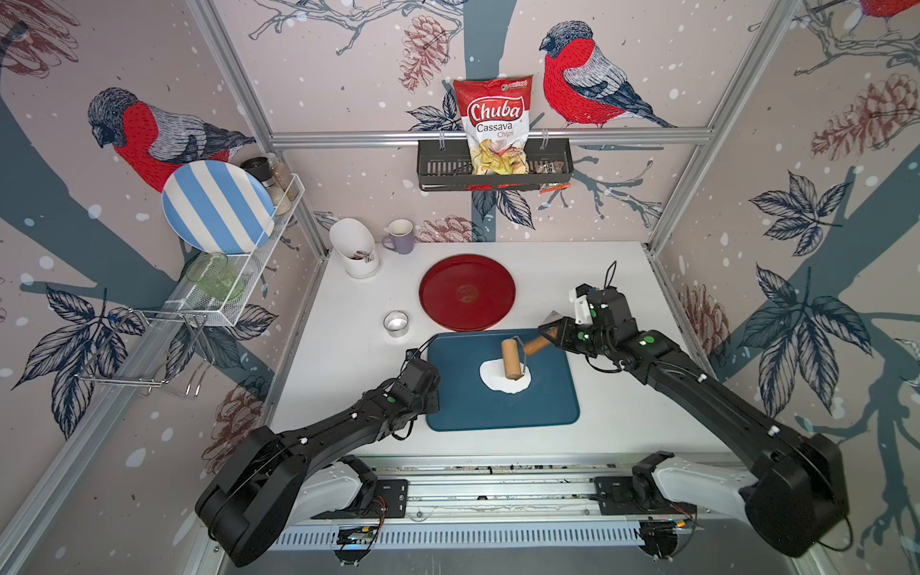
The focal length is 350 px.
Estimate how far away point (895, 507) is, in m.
0.57
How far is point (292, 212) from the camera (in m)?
0.88
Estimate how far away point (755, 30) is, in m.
0.78
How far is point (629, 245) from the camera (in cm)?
123.9
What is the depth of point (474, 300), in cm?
110.5
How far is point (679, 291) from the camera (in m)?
1.15
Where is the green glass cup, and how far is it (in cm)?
(214, 272), 71.9 cm
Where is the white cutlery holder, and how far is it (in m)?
(353, 241), 1.110 m
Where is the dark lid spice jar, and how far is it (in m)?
(263, 168), 0.804 m
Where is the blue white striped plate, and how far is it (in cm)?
(222, 208), 74.5 cm
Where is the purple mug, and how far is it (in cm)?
(398, 236), 116.2 cm
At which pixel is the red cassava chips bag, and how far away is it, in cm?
(495, 111), 81.2 cm
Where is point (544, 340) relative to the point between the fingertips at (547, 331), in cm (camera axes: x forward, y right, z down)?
-2.6, -1.3, 1.7
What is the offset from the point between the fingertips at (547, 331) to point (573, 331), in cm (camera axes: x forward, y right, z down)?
-9.9, 3.2, -1.5
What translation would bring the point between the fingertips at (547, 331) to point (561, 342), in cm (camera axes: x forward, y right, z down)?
-11.2, 0.4, 0.5
